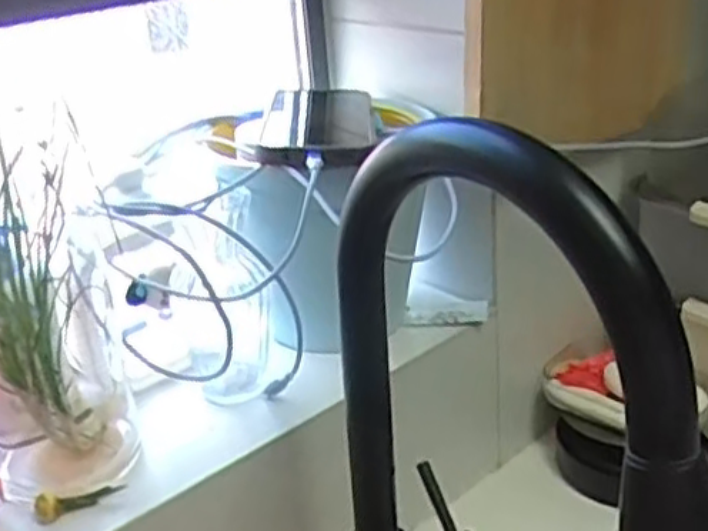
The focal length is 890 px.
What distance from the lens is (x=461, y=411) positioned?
2.460 ft

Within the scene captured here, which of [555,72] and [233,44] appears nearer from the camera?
[555,72]

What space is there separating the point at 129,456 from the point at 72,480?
0.139 feet

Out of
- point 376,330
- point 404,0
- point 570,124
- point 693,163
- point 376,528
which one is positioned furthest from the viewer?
point 570,124

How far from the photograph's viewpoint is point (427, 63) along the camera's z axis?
0.696m

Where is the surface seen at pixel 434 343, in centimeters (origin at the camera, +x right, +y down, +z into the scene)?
(6.6, 6.4, 72.2)

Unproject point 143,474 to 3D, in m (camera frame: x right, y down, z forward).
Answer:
(-0.138, 0.138, 0.583)

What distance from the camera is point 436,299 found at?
2.560 ft

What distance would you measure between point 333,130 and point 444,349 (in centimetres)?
22.3

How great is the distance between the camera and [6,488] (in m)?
0.558

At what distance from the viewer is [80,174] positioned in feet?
1.713

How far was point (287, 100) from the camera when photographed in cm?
80.4

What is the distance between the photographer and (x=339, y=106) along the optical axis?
0.751 m

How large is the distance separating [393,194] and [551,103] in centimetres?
40.9

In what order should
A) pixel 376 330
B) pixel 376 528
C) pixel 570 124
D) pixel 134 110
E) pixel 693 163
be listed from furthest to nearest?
1. pixel 134 110
2. pixel 570 124
3. pixel 693 163
4. pixel 376 528
5. pixel 376 330

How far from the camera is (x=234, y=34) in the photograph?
0.826 meters

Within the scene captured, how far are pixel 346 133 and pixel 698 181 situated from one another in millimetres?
322

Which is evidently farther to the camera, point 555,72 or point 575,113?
point 575,113

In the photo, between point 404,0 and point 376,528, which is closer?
point 376,528

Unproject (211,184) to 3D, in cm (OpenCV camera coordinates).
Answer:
(-10.0, -5.7, 62.6)

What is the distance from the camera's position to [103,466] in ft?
1.910

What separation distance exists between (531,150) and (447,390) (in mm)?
399

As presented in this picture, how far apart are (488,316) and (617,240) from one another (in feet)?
1.327
